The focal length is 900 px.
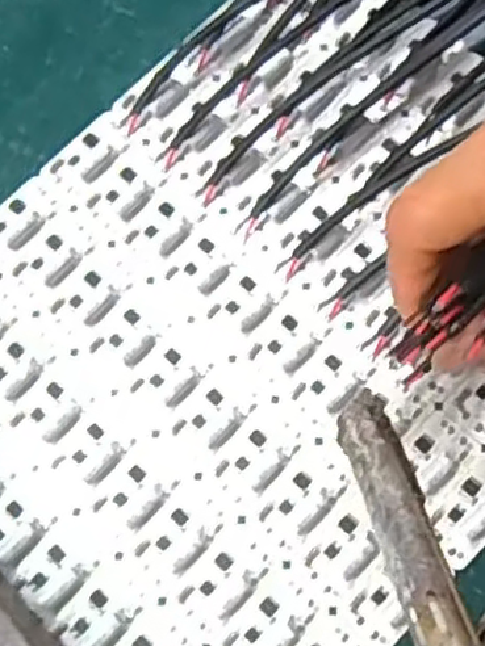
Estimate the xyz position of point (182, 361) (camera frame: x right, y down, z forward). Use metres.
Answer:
(-0.020, 0.013, 0.299)

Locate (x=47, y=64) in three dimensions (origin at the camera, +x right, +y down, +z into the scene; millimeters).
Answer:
(-71, -94, 342)

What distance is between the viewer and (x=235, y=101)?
32.6 cm

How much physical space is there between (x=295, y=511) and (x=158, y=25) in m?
0.185

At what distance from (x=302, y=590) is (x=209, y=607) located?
29mm

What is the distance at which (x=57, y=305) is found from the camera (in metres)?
0.309

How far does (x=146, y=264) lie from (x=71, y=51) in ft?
0.301

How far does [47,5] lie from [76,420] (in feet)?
0.528

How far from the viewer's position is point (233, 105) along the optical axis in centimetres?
32.6

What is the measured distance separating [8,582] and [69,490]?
3.3 centimetres

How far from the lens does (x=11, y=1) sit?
0.350 metres

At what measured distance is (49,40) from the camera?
34.5 centimetres

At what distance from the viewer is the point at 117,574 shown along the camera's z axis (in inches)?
11.03

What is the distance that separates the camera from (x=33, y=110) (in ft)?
1.102

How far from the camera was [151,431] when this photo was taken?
0.293m

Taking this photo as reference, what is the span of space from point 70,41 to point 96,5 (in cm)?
1.7

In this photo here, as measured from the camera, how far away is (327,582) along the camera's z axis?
274 millimetres

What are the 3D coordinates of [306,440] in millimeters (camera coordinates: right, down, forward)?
(21, 38, 288)
